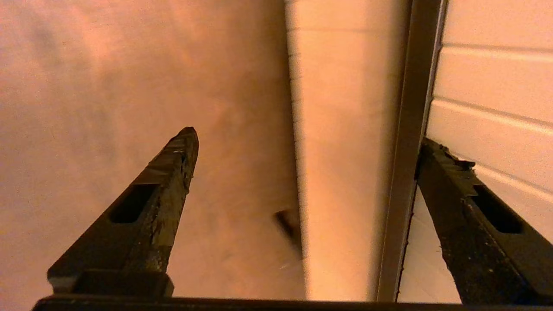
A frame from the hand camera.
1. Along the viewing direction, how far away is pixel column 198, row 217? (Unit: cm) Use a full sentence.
The depth of pixel column 198, row 217 is 42.5 centimetres.
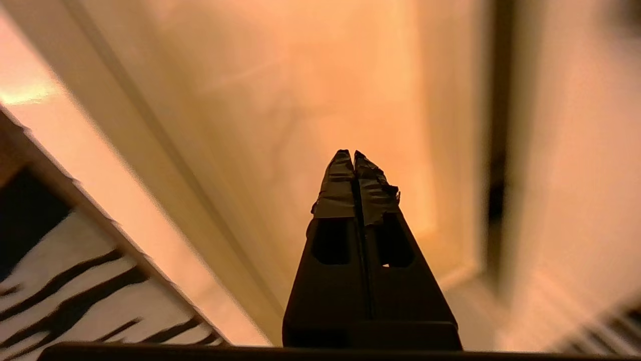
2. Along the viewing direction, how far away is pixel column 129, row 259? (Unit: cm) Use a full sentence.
The depth of pixel column 129, row 259 is 61.1 centimetres.
